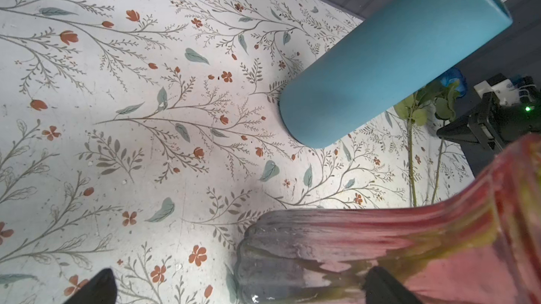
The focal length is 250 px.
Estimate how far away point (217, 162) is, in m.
0.275
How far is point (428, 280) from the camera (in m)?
0.114
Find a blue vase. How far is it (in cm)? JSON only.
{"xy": [447, 15], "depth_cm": 19.4}
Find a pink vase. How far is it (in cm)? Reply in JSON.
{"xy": [500, 264], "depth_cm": 8.3}
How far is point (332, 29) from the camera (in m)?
0.509
